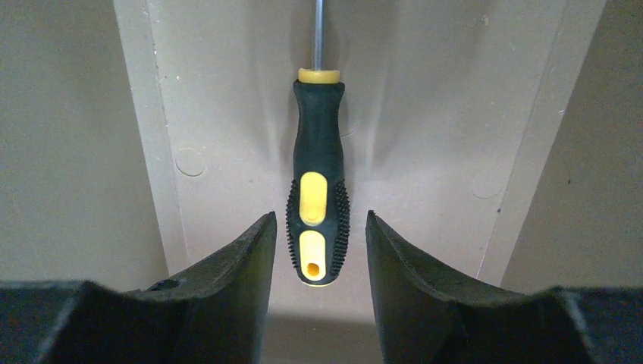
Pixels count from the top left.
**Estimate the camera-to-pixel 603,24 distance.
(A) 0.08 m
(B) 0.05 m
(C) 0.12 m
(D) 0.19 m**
C

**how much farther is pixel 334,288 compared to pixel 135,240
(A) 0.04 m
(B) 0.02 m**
A

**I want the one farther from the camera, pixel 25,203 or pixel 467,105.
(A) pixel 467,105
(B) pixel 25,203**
A

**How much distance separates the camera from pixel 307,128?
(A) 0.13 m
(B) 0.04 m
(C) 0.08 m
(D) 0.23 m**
A

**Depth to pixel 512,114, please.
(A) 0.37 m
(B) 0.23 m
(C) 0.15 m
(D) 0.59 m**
C

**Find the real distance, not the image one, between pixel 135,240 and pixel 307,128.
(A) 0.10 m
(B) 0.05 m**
A

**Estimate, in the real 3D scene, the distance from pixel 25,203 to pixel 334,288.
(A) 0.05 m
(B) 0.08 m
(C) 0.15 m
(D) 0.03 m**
C

